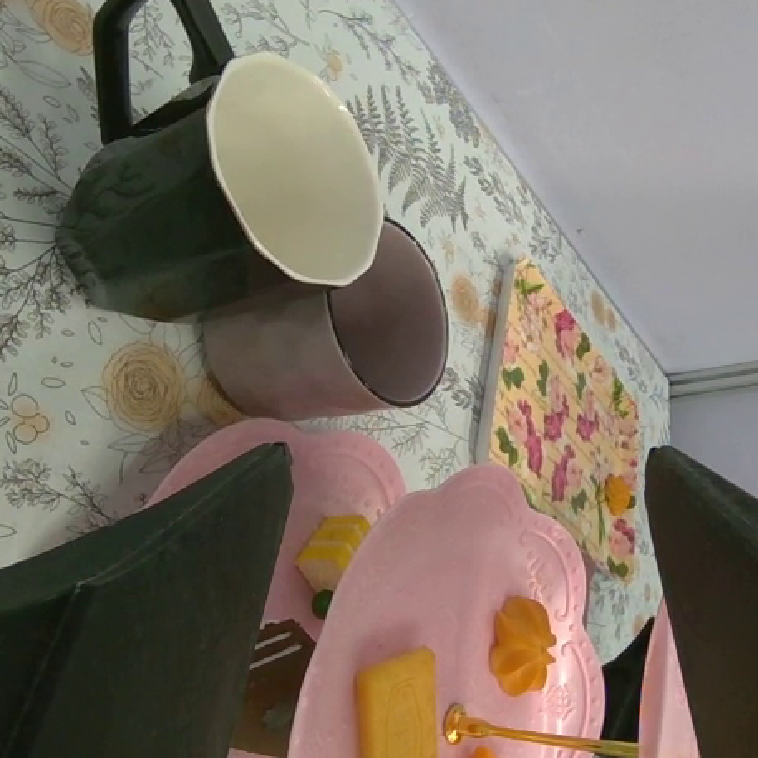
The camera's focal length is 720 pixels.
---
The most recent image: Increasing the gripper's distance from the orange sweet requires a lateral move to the left.
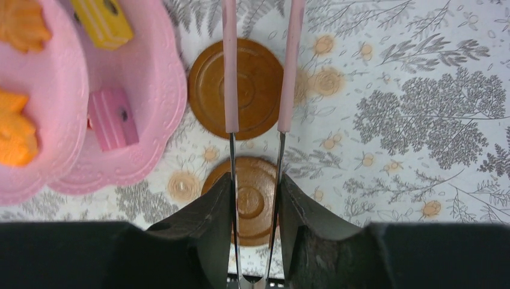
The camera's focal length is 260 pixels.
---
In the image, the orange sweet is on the left.
